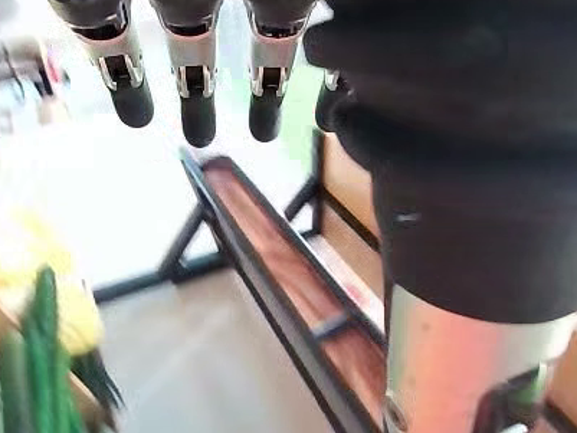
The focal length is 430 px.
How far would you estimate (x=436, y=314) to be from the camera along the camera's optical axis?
78 mm

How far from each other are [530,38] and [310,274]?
62.8 centimetres

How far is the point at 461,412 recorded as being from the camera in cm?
8.5

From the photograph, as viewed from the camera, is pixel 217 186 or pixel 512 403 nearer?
pixel 512 403

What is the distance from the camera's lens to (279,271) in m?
0.69

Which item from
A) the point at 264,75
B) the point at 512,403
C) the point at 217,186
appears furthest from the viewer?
the point at 217,186

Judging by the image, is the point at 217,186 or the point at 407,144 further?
the point at 217,186

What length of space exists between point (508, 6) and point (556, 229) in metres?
0.03

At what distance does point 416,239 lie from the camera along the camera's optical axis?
0.260ft

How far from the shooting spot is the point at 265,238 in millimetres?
765

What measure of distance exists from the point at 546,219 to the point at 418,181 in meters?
0.02

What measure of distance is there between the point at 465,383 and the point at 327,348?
1.647ft

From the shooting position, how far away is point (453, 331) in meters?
0.08

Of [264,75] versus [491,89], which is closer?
[491,89]

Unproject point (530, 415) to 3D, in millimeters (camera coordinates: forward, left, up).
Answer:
(86, -46, -38)

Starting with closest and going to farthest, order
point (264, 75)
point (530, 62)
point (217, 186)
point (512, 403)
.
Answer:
point (530, 62), point (512, 403), point (264, 75), point (217, 186)

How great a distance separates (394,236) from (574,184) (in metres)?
0.03

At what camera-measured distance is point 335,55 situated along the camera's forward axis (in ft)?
0.24

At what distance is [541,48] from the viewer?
57 mm

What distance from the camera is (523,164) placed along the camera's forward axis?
0.07 meters

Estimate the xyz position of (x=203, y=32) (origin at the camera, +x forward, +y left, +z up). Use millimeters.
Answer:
(149, 29, 62)

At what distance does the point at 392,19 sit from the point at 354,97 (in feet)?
0.06

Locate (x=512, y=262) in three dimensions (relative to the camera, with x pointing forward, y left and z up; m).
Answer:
(0.070, -0.034, -0.007)
